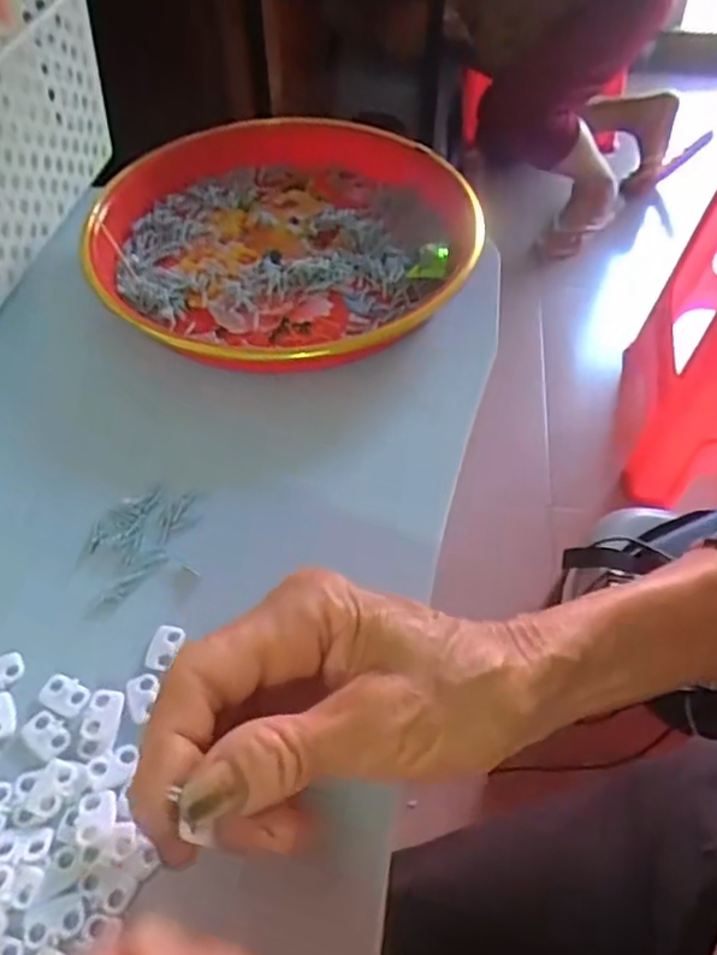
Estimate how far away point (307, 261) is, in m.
0.398
